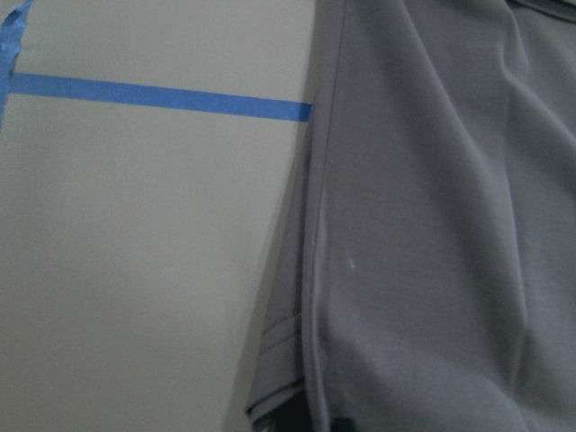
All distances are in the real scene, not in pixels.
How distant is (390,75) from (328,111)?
4.0cm

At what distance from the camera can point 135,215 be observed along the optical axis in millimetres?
180

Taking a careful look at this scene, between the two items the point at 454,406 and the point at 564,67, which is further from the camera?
the point at 564,67

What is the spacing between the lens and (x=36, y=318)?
0.17 metres

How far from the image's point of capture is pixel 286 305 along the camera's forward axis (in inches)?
7.00

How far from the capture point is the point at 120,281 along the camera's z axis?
17.3 centimetres

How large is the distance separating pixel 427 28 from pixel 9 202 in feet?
0.72

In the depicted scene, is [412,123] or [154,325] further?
[412,123]

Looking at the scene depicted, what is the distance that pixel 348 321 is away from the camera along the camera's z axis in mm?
178

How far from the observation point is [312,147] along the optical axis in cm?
20.0

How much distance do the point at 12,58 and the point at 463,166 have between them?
218 millimetres

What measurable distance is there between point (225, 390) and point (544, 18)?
0.861 feet

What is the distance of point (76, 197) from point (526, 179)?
0.702 ft

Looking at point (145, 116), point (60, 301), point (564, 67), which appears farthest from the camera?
point (564, 67)

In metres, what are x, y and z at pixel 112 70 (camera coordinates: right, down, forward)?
(-0.082, -0.069, 0.194)

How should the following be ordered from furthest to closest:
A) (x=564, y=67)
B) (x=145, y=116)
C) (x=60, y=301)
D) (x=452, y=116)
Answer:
(x=564, y=67) → (x=452, y=116) → (x=145, y=116) → (x=60, y=301)

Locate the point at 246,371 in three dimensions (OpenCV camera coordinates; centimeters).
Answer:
(-1.7, 6.3, 17.2)

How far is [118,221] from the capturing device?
0.586ft

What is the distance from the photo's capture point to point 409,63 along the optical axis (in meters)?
0.22

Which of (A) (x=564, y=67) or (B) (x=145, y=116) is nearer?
(B) (x=145, y=116)

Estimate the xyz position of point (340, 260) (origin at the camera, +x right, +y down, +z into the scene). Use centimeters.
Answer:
(2.3, 1.9, 18.8)

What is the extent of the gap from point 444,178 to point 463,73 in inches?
2.45

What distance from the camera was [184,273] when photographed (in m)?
0.18
